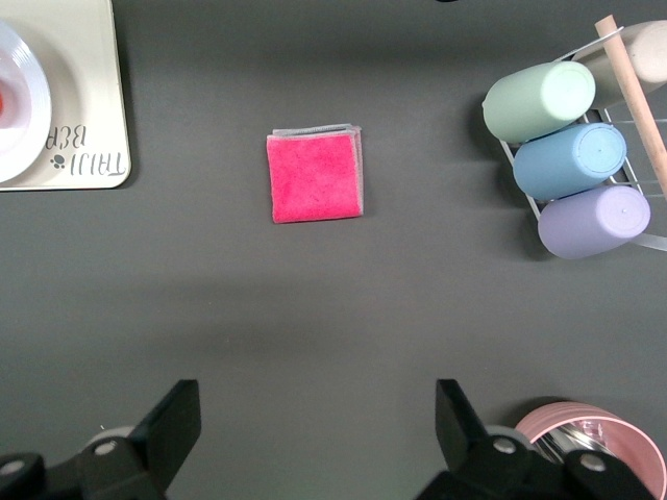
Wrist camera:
- I need to know: is the spot at pixel (334,157) over 70 cm from the camera? (Y/N)
- N.
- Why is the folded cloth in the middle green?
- It's pink, not green.
- For this image, determine the depth of the spot at pixel (73,279). Report lengths in cm.
- Approx. 59.5 cm.
- distance from camera to the spot at pixel (357,371)? Report lengths in cm.
- Approx. 60.1 cm.
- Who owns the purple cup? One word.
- Unknown
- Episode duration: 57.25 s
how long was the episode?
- 57.25 s
- For this image, determine the depth of the plate seen at (21,115). Report lengths in cm.
- Approx. 53.6 cm.
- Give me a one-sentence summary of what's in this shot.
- A gripper is over a grey surface with a folded pink cloth, a rack of pastel cups, a pink container with metal items in it, and a cream tray with a white dish on it.
